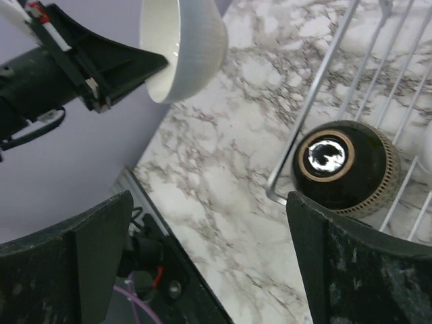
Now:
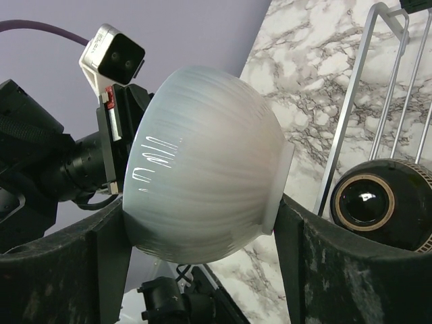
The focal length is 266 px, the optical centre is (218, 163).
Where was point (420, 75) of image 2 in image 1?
[393, 50]
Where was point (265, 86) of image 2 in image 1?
[243, 40]
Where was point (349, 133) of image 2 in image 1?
[319, 97]
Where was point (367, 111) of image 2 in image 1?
[338, 78]
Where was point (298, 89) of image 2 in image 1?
[276, 47]
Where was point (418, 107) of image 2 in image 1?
[385, 81]
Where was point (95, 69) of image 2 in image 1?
out of view
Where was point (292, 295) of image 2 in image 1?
on the gripper
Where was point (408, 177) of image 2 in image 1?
[368, 137]
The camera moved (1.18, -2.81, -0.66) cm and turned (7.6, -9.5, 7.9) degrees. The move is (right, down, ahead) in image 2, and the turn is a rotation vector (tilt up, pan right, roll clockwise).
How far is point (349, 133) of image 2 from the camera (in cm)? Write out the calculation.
Match in image 1: (319, 97)
Lens distortion: small
Corrected for the turn = (319, 97) rotated by (-7.6, 9.5, -7.9) degrees = (361, 113)
Parallax in y = 113 - 133 = -20 px
Pixels from centre = 113 - 163 = -50 px
Depth = (focal length · move down - pixels from centre · move ahead) / parallax = (266 · (-2.81) - (-50) · (-0.66)) / (-20) = (-747.46 - 33) / (-20) = -780.46 / (-20) = 39.0 cm
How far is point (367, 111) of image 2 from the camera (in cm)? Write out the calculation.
Match in image 1: (338, 78)
Lens distortion: small
Corrected for the turn = (338, 78) rotated by (-7.6, 9.5, -7.9) degrees = (378, 90)
Parallax in y = 90 - 111 = -21 px
Pixels from centre = 90 - 163 = -73 px
Depth = (focal length · move down - pixels from centre · move ahead) / parallax = (266 · (-2.81) - (-73) · (-0.66)) / (-21) = (-747.46 - 48.18) / (-21) = -795.64 / (-21) = 37.9 cm
